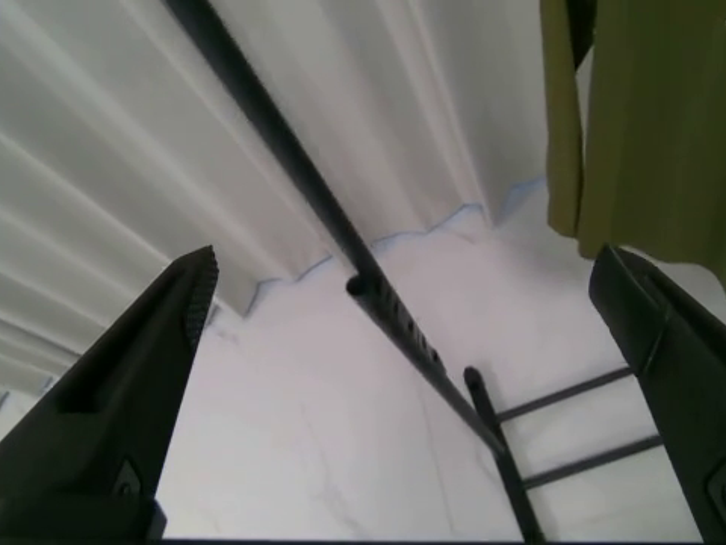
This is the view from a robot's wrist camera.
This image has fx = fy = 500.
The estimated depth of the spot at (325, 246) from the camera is 1439 mm.
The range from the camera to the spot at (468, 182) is 1281 mm.
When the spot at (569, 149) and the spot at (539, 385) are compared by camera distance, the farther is the spot at (539, 385).
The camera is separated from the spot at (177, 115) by 1010 mm.
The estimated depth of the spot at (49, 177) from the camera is 1028 mm.
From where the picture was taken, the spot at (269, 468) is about 1245 mm away.
